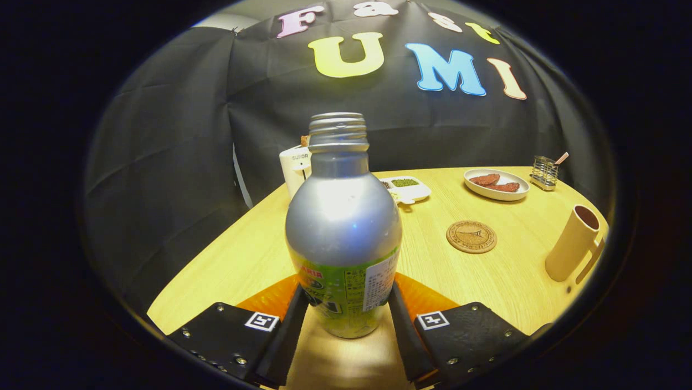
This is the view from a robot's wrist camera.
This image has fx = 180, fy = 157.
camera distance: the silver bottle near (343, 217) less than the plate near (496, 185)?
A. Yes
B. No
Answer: A. Yes
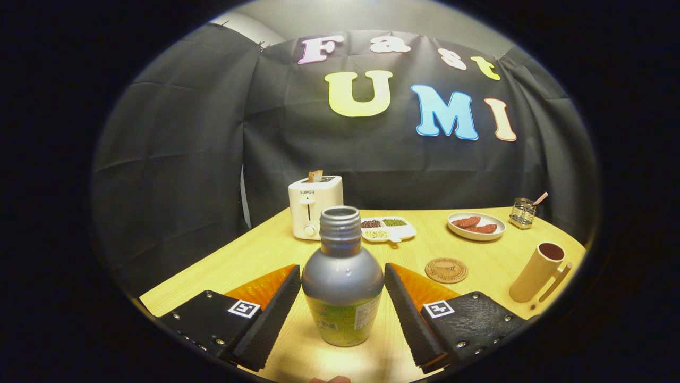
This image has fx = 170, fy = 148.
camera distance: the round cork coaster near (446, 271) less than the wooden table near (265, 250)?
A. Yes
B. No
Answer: A. Yes
